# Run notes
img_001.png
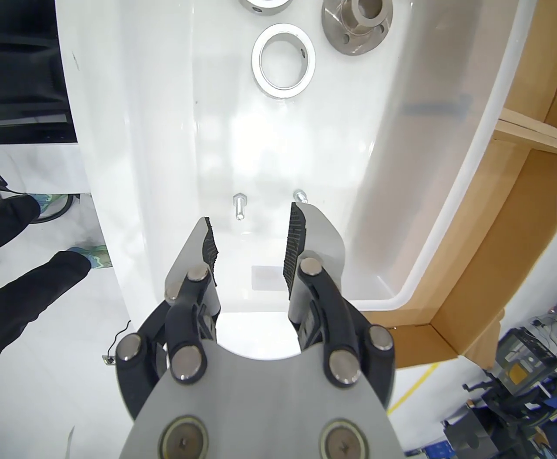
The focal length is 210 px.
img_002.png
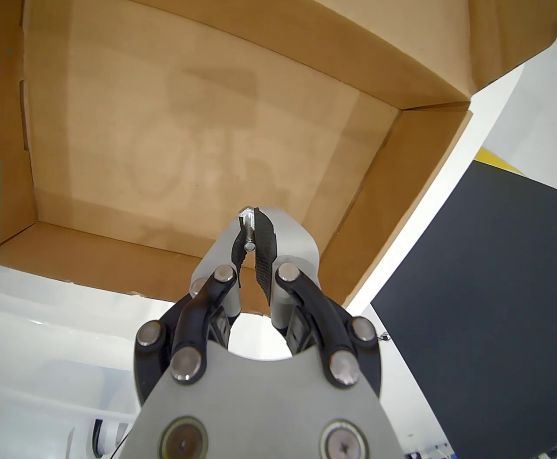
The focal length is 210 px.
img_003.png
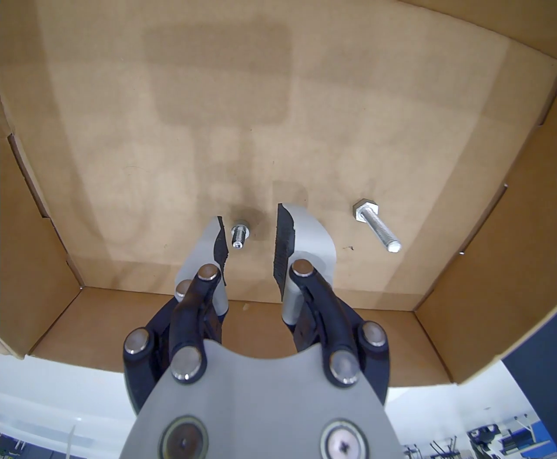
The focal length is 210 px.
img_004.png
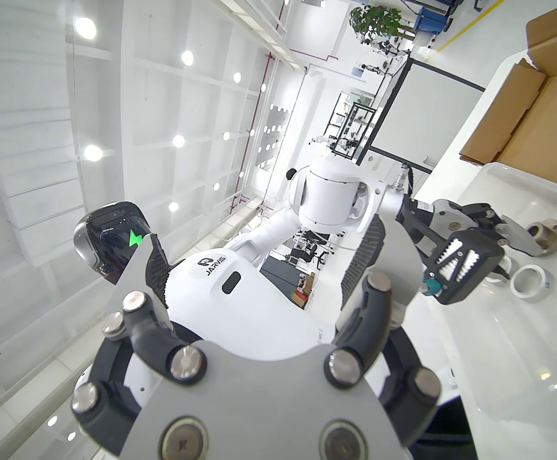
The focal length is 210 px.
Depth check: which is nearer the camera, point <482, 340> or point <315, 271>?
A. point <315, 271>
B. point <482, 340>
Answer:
B
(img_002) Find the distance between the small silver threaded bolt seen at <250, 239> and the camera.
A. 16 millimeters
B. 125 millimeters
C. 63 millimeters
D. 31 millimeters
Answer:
B
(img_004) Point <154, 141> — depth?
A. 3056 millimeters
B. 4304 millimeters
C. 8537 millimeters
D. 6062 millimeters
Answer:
B
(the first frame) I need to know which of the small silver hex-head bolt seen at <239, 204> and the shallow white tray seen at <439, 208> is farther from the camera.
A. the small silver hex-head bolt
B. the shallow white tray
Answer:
A
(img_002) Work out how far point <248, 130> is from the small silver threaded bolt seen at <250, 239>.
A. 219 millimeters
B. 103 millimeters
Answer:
B
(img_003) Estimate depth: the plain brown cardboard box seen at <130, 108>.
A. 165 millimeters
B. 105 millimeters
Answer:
B
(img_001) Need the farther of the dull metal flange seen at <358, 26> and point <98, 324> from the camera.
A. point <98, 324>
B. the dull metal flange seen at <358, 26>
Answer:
A
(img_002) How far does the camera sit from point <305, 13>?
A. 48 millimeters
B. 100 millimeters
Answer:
B
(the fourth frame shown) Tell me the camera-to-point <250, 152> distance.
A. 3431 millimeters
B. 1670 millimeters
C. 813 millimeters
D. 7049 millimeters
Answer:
D
